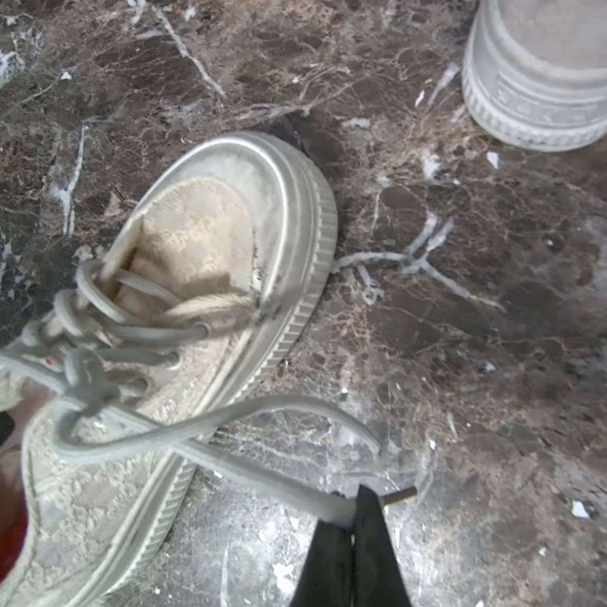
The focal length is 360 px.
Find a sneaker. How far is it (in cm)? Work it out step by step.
Location: (179, 317)
Edge pixels: (31, 322), (190, 476)
Size in pixels = √((190 − 31)² + (476 − 322)²) = 221 px
Physical size ≈ 9.3 cm
Depth = focal length × physical size / size in pixels = 360 × 9.3 / 221 = 15.1 cm
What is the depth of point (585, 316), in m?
0.164
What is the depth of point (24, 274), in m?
0.242
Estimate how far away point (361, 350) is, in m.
0.186
